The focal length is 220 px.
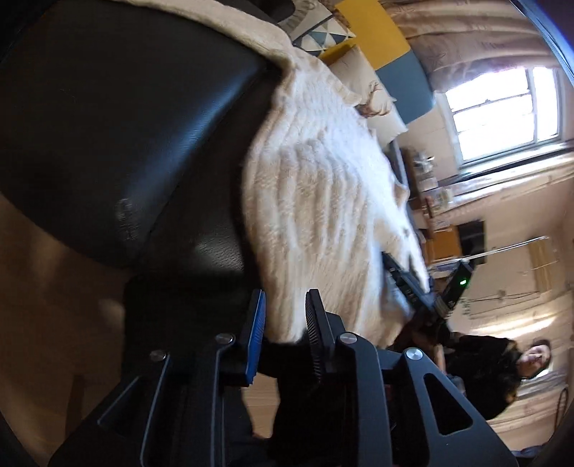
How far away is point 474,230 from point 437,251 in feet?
2.344

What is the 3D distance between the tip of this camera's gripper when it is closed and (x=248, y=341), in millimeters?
58

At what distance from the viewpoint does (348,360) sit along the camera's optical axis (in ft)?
0.220

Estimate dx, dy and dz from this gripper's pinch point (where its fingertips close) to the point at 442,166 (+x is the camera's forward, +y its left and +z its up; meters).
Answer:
(1.319, -1.344, 0.651)

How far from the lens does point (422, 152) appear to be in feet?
4.090

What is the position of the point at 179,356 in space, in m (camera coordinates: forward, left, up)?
(0.067, 0.038, -0.043)

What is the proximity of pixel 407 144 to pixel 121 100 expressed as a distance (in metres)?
1.730

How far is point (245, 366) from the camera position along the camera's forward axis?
65 millimetres

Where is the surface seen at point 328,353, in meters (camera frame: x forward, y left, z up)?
(0.070, -0.016, -0.040)

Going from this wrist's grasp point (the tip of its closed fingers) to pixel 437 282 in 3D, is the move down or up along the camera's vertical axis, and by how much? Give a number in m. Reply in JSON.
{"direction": "down", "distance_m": 0.517}

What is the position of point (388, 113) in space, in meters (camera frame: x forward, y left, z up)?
(0.821, -0.483, 0.582)

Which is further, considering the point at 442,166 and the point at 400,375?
the point at 442,166

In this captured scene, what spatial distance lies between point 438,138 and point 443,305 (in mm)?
1665

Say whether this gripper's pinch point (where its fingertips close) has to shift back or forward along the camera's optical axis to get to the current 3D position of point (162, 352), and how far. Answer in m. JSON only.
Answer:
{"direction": "back", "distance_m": 0.067}

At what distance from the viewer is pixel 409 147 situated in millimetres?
1308

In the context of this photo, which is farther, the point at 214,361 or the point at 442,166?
the point at 442,166

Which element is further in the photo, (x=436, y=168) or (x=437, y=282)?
(x=437, y=282)

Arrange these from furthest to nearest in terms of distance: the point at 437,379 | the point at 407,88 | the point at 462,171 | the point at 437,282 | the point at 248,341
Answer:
1. the point at 437,282
2. the point at 462,171
3. the point at 407,88
4. the point at 248,341
5. the point at 437,379

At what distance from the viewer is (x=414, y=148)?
1.290 m

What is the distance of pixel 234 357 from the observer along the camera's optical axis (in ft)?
0.227

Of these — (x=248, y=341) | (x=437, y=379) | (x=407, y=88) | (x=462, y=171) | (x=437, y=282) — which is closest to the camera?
(x=437, y=379)

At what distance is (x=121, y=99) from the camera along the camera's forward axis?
0.082m

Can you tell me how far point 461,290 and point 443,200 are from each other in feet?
5.170

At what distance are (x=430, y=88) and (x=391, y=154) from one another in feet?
1.705

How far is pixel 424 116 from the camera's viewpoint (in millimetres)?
1130

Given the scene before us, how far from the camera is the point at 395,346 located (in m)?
0.251
